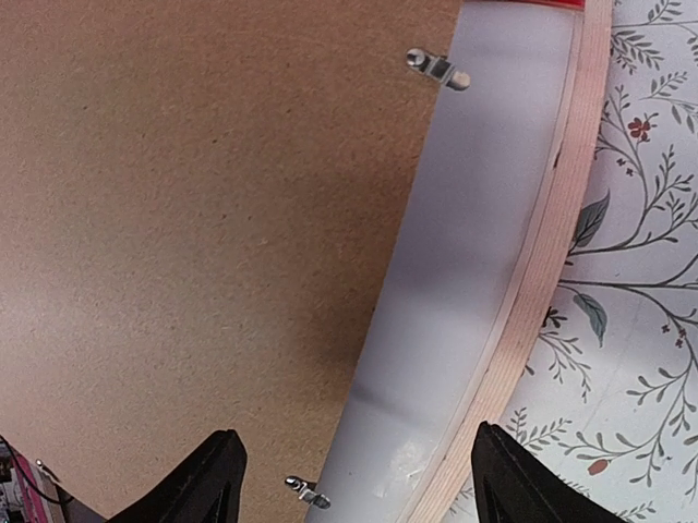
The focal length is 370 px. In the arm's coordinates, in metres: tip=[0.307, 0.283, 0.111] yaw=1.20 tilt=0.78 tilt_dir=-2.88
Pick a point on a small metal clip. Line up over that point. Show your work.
Small metal clip: pixel (428, 64)
Spot straight below the gripper: (455, 386)
Error right in the picture ~ 0.024 m, after correcting for the viewing angle (in raw pixels, the point is left of the landing spot)
Error up in the picture ~ 0.115 m
Picture right, in the arm's axes = (cos(yaw), sin(yaw)) = (cos(1.20), sin(1.20)) = (0.362, 0.932)
Picture up, in the arm's axes = (-sin(yaw), cos(yaw)) = (-0.932, 0.362)
Move = error right * picture right + error up * picture up = 0.024 * (0.362, 0.932) + 0.115 * (-0.932, 0.362) = (-0.098, 0.064) m
Goal = tip + move = (0.307, 0.283) + (-0.098, 0.064) = (0.209, 0.347) m
Length of the move = sqrt((-0.098)**2 + 0.064**2) = 0.117 m
Lined up to begin with (within 0.02 m)? 0.117 >= 0.02, so no
